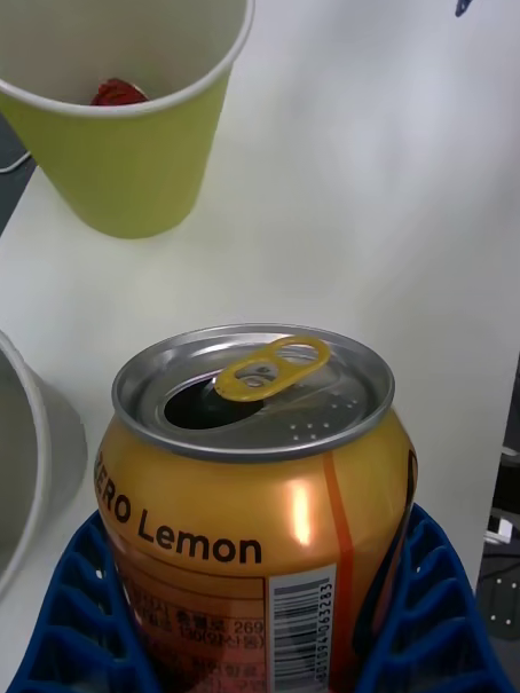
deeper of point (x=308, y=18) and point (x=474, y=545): Point (x=308, y=18)
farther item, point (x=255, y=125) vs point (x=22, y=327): Point (x=255, y=125)
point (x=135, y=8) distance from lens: 414 mm
